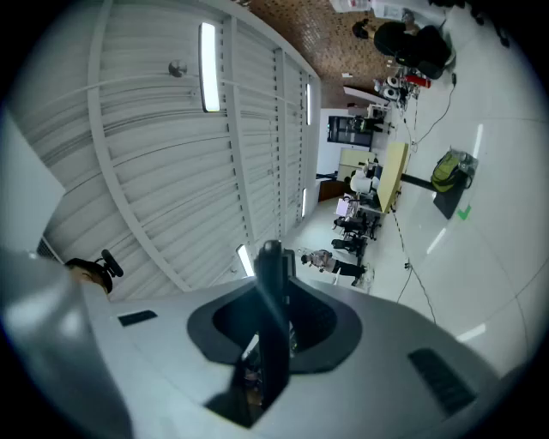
- depth reading for the spot at pixel (184,117): 1.19m
- the spot at pixel (352,262) depth: 3.78m
- less depth (the spot at pixel (323,101) vs the spot at pixel (305,155)): The spot at pixel (305,155)
- camera depth of the spot at pixel (211,175): 1.84m
- range to the spot at pixel (157,237): 1.35m
- depth of the spot at pixel (209,284): 2.36m
